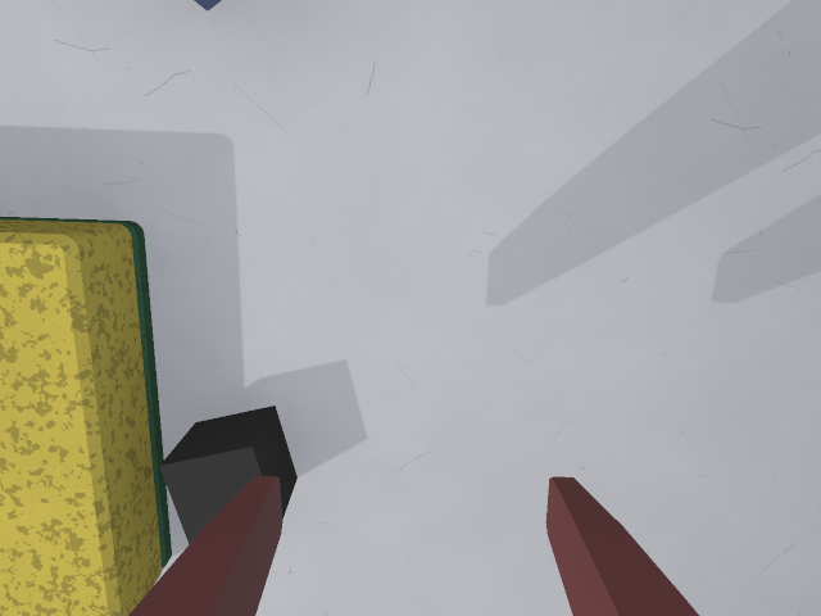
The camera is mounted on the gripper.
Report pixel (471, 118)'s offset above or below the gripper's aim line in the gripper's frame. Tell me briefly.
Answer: That's 0.075 m up, gripper frame.
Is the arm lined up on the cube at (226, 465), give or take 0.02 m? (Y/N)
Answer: N.
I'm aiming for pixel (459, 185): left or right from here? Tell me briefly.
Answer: Looks like right.
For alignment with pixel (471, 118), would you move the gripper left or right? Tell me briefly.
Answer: Looks like right.
